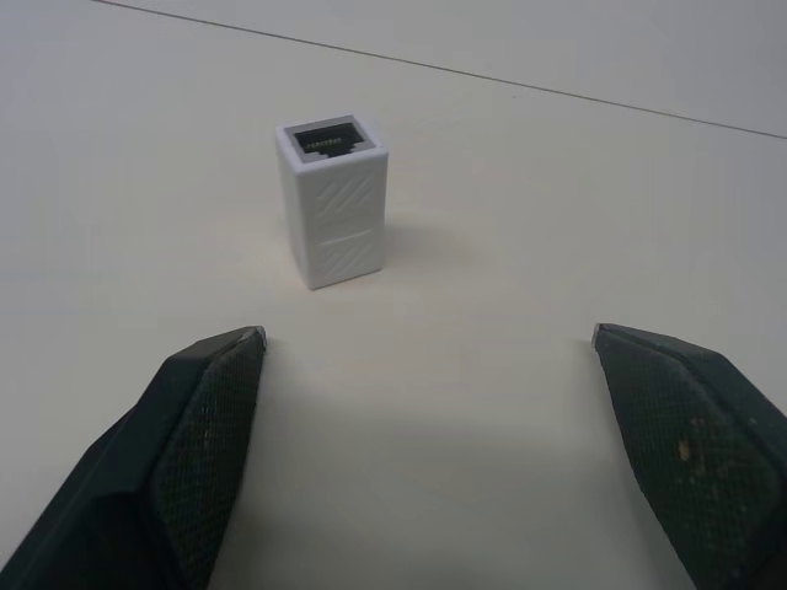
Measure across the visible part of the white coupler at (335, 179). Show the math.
Actual size ≈ 3.6 cm
Opposite edges: (327, 120), (351, 278)
Size in the image = √((351 − 327)² + (278 − 120)²) = 160 px
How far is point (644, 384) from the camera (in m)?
0.08
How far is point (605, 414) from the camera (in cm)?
9.8
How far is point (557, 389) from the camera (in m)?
0.10
